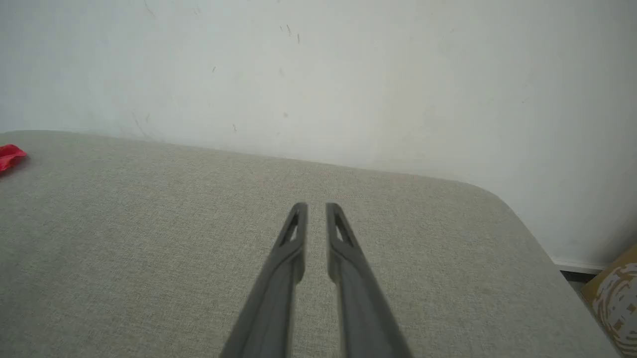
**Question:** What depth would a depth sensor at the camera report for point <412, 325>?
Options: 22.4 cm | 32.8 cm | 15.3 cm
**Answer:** 22.4 cm

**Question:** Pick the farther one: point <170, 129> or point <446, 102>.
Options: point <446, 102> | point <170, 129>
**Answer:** point <170, 129>

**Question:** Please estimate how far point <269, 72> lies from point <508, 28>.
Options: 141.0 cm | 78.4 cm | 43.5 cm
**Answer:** 43.5 cm

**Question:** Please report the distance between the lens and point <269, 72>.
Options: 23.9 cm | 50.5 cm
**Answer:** 50.5 cm

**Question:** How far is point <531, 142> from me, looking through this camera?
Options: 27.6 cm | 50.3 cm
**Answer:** 50.3 cm

